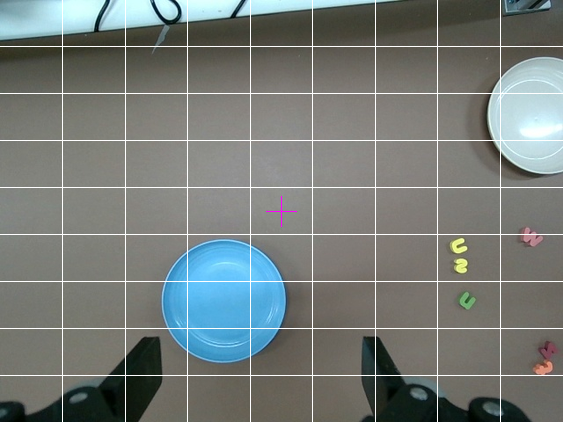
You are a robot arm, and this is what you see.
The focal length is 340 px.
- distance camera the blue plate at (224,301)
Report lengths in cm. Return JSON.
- {"value_cm": 56.3}
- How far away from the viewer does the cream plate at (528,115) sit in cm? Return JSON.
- {"value_cm": 58.1}
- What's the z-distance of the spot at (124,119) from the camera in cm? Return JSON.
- {"value_cm": 56.7}
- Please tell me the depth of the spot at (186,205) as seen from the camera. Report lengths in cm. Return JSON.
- {"value_cm": 56.8}
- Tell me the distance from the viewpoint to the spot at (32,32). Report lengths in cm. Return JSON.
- {"value_cm": 55.5}
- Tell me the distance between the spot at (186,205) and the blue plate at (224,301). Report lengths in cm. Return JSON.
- {"value_cm": 17.2}
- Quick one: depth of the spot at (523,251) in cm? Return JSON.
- {"value_cm": 58.4}
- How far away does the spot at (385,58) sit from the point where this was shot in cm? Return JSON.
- {"value_cm": 58.1}
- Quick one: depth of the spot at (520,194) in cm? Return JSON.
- {"value_cm": 58.5}
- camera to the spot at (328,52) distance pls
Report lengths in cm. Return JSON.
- {"value_cm": 57.8}
